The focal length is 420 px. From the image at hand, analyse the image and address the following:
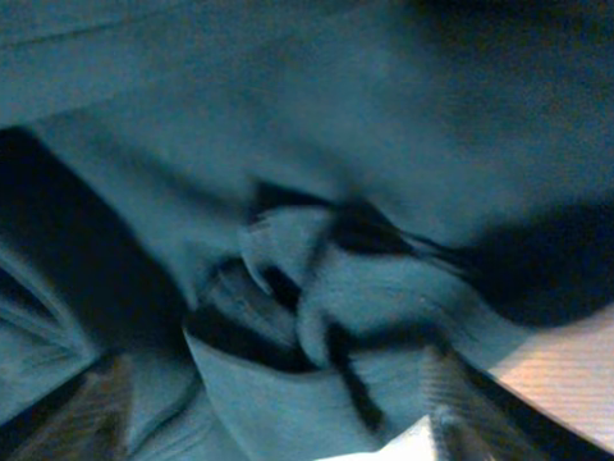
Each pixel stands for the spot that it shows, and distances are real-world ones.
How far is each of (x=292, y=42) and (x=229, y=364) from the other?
0.401 ft

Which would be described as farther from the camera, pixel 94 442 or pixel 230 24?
pixel 230 24

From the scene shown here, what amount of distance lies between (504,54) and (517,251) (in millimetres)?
75

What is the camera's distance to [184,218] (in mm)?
169

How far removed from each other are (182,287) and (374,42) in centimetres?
12.3

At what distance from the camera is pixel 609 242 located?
0.165 metres

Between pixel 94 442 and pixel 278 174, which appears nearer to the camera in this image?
pixel 94 442

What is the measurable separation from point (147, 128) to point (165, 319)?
80 millimetres

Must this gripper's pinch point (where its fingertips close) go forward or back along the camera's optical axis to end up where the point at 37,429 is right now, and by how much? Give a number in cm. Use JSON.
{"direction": "back", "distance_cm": 3.7}

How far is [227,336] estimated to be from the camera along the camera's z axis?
0.169m

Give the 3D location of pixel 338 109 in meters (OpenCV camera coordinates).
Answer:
(0.011, -0.044, 0.151)

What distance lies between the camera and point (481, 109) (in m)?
0.145

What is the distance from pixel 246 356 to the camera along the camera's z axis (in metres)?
0.166

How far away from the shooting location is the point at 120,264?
163 millimetres

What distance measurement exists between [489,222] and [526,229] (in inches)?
0.61

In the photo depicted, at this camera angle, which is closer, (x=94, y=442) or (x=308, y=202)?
(x=94, y=442)

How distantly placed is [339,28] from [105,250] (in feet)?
0.394

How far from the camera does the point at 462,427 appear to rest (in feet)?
0.243

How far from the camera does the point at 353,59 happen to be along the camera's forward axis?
143mm

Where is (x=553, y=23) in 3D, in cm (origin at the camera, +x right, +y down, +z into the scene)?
(7.8, -6.6, 13.7)

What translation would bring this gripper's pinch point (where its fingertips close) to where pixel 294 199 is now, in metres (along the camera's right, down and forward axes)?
(0.003, -0.047, 0.070)

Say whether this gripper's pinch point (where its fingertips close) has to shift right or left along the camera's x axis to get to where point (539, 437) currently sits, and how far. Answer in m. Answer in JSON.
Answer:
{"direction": "right", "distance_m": 0.041}

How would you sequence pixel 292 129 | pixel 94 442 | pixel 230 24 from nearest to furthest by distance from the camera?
pixel 94 442, pixel 230 24, pixel 292 129

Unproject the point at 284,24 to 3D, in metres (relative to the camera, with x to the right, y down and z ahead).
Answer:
(-0.008, -0.068, 0.137)

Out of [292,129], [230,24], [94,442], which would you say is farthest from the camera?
[292,129]

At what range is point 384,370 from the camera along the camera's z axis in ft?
0.579

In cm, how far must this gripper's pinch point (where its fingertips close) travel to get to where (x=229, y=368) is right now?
7.7
